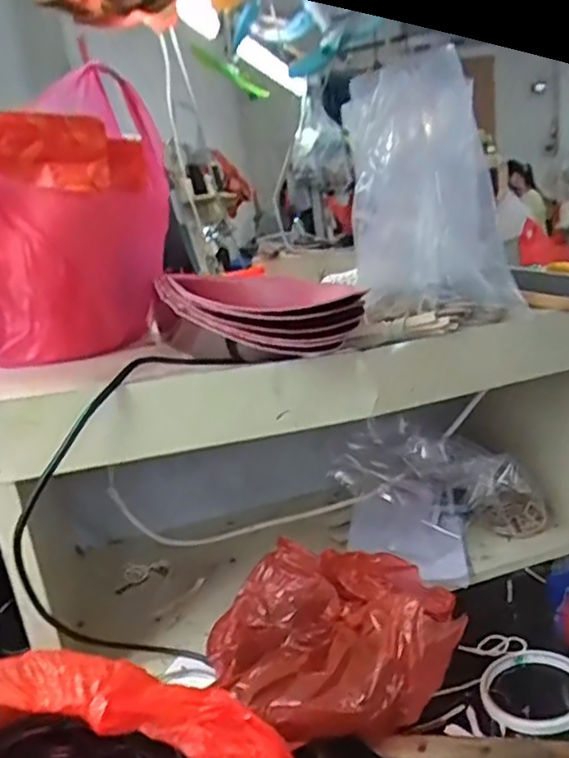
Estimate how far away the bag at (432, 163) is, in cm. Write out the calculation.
Edge pixels: (448, 45), (511, 313)
Actual size ≈ 26.0 cm
Apparent size = √((511 - 448)² + (313 - 45)²) = 275 px
Focal length ≈ 660 px
Depth = focal length × actual size / apparent size = 660 × 26.0 / 275 = 62.4 cm
